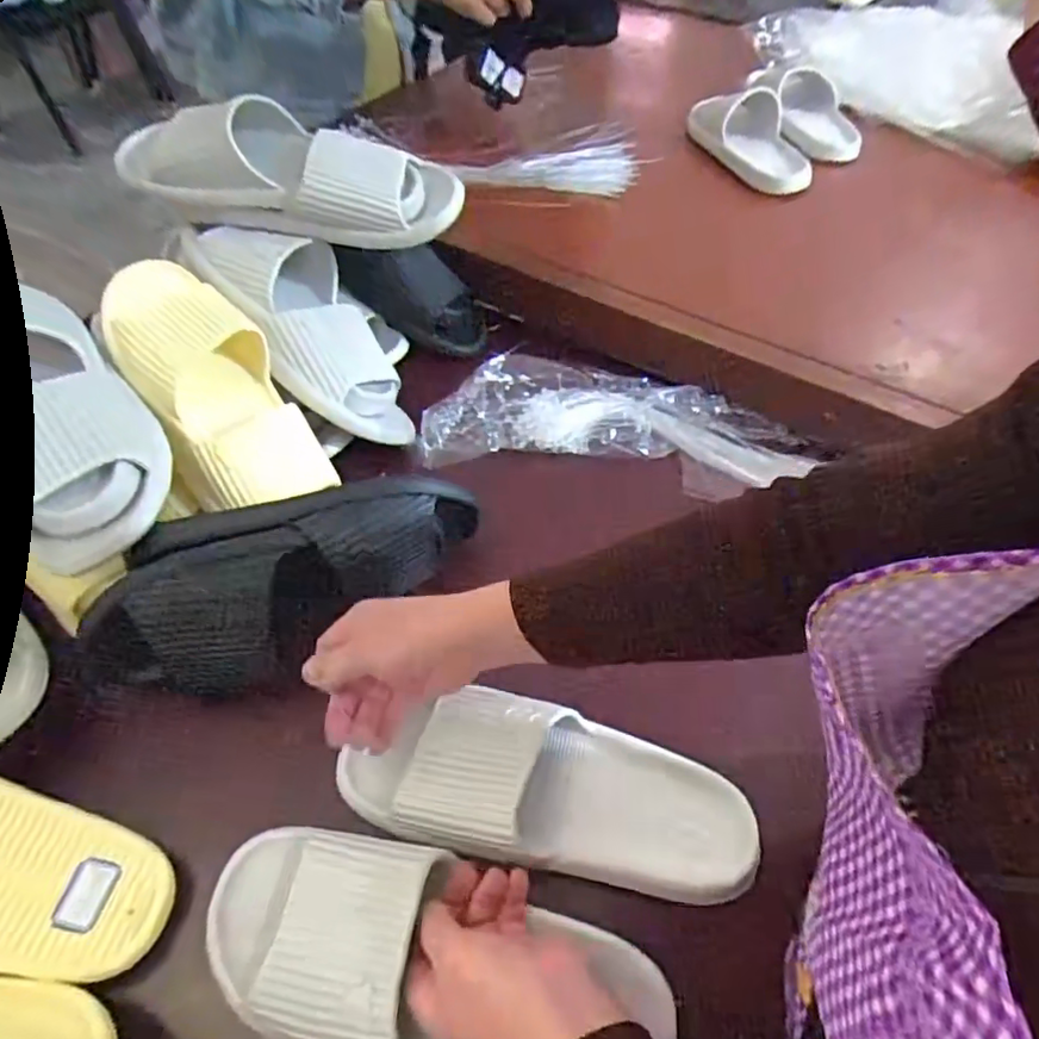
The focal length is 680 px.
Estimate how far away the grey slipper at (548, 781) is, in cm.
45.8
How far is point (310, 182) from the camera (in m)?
0.60
